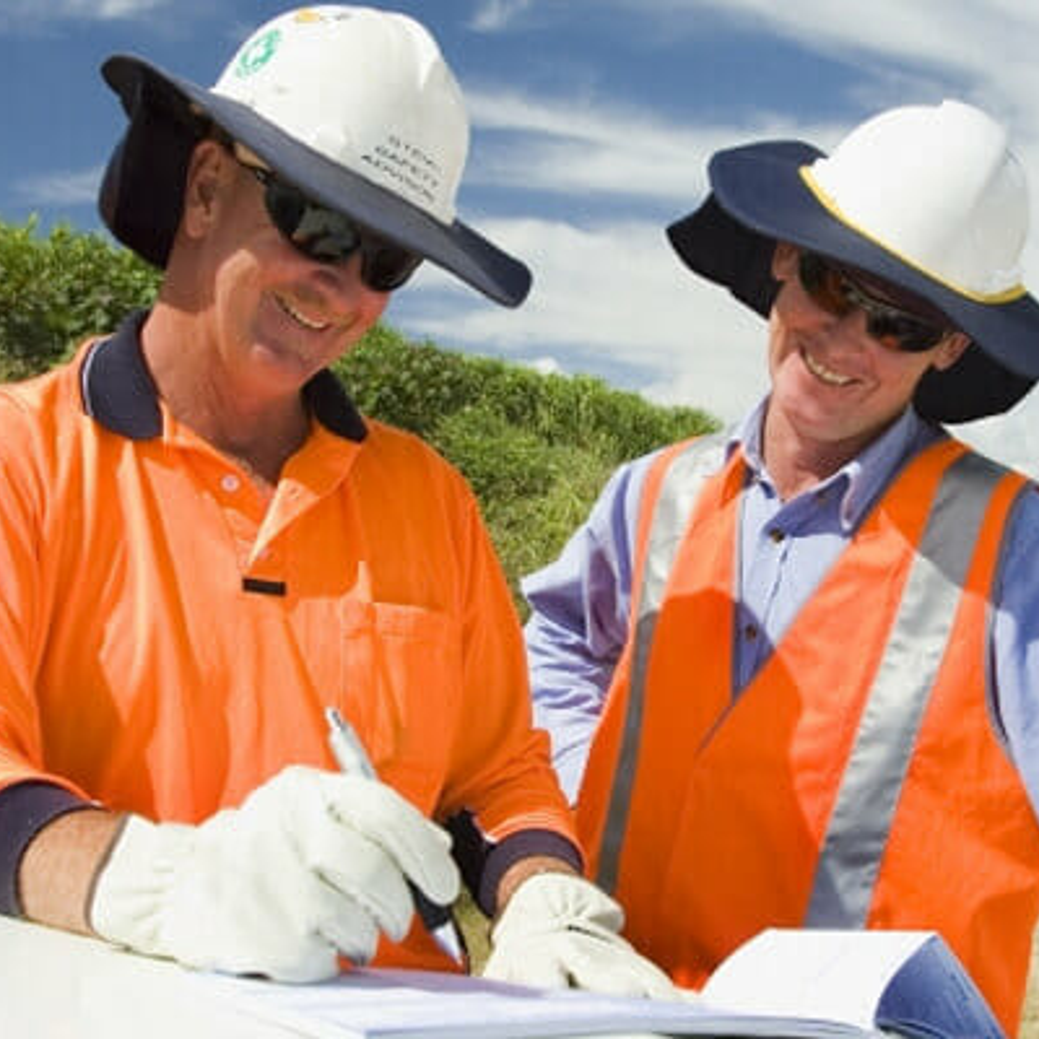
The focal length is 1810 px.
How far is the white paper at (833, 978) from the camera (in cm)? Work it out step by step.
Edge pixels: (700, 996), (936, 939)
Real span ≈ 26.1 cm
Span in the image = √((936 − 700)² + (996 − 939)²) = 243 px
Distance = focal length × real span / span in the image = 1810 × 26.1 / 243 = 194.4 cm
